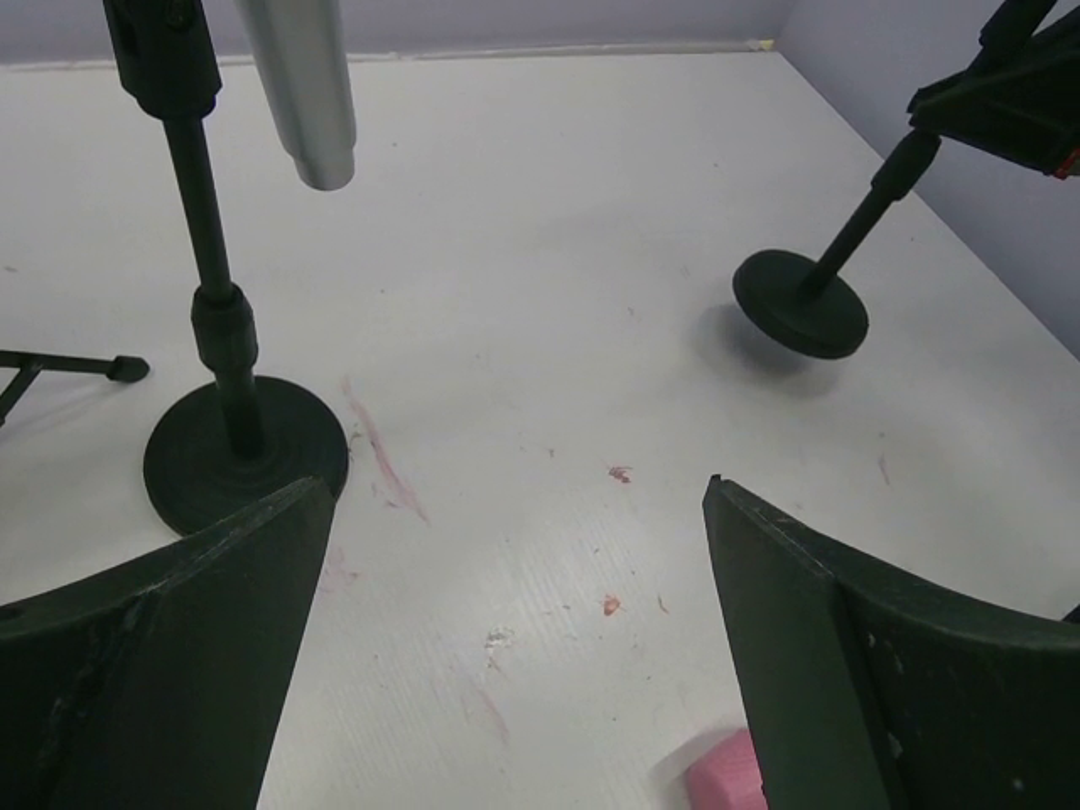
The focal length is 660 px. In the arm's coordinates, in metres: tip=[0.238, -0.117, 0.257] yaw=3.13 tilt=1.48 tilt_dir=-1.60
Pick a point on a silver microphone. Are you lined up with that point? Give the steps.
Silver microphone: pixel (294, 34)
Where the gripper would land if lowered straight down: (406, 706)
Gap right in the image: about -0.082 m
Gap up in the image: about 0.155 m
Image right, in the arm's axes = (cos(yaw), sin(yaw)) = (cos(3.13), sin(3.13)) = (-1.000, 0.012)
Image up, in the arm's axes = (-sin(yaw), cos(yaw)) = (-0.012, -1.000)
Move = gap right * image right + gap up * image up = -0.082 * (-1.000, 0.012) + 0.155 * (-0.012, -1.000) = (0.080, -0.156) m
Goal = tip + move = (0.238, -0.117) + (0.080, -0.156) = (0.318, -0.273) m
Distance to move = sqrt(0.080^2 + (-0.156)^2) = 0.175 m
Lined up (within 0.02 m)? 0.175 >= 0.02, so no
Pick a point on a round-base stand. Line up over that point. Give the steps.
Round-base stand: pixel (196, 480)
Where the gripper would land if lowered straight down: (406, 706)
Gap right in the image: about -0.128 m
Gap up in the image: about 0.104 m
Image right, in the arm's axes = (cos(yaw), sin(yaw)) = (cos(3.13), sin(3.13)) = (-1.000, 0.012)
Image up, in the arm's axes = (-sin(yaw), cos(yaw)) = (-0.012, -1.000)
Move = gap right * image right + gap up * image up = -0.128 * (-1.000, 0.012) + 0.104 * (-0.012, -1.000) = (0.127, -0.106) m
Goal = tip + move = (0.238, -0.117) + (0.127, -0.106) = (0.365, -0.223) m
Distance to move = sqrt(0.127^2 + (-0.106)^2) = 0.165 m
Lined up before moving (within 0.02 m)? 0.165 >= 0.02, so no
